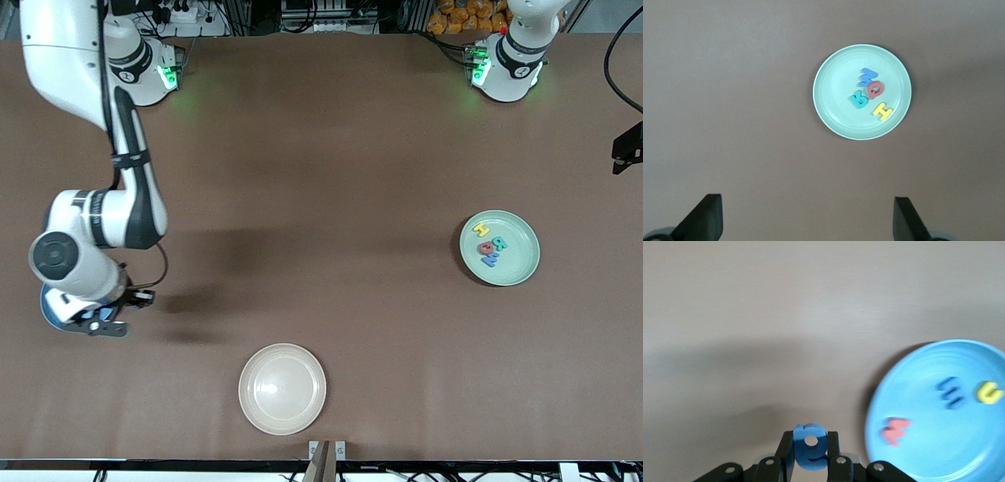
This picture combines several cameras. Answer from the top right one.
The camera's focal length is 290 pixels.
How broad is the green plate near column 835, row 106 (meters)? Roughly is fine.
0.20 m

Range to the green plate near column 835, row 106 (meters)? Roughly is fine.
0.62 m

